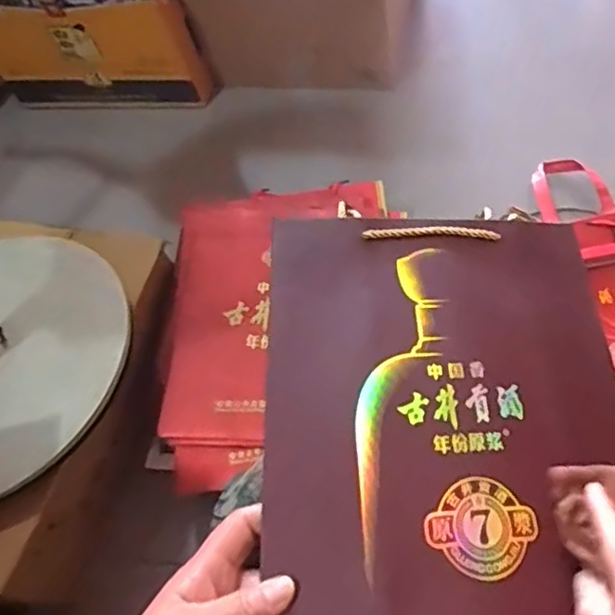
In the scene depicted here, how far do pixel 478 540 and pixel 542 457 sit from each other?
0.236ft

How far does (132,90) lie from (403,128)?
1.740 feet

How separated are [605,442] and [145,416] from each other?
2.035 ft

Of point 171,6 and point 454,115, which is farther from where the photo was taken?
point 454,115

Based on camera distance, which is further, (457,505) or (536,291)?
(536,291)

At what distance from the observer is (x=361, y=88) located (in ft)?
3.567

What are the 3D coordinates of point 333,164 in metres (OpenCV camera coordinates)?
(0.051, -0.268, 1.088)

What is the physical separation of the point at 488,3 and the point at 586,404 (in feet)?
3.480

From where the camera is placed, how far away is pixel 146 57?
42.78 inches

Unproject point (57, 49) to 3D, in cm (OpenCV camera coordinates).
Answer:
(-43.6, -46.2, 107.6)

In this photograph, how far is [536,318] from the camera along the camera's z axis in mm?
463

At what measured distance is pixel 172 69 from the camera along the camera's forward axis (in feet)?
3.664

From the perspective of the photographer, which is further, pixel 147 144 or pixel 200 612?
pixel 147 144

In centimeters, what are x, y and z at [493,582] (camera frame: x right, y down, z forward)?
(11.4, 16.1, 38.0)

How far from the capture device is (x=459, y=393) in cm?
43.5

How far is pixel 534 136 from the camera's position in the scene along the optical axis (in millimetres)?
1069

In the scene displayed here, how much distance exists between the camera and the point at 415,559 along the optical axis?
0.387 metres

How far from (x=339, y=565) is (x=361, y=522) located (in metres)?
0.026

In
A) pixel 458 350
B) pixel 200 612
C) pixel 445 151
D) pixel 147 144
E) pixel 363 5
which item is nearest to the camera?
pixel 200 612

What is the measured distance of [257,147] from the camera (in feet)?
3.484

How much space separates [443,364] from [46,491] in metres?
0.488

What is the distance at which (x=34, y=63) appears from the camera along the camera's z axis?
43.91 inches

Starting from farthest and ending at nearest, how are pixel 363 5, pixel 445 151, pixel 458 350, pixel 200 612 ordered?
1. pixel 445 151
2. pixel 363 5
3. pixel 458 350
4. pixel 200 612
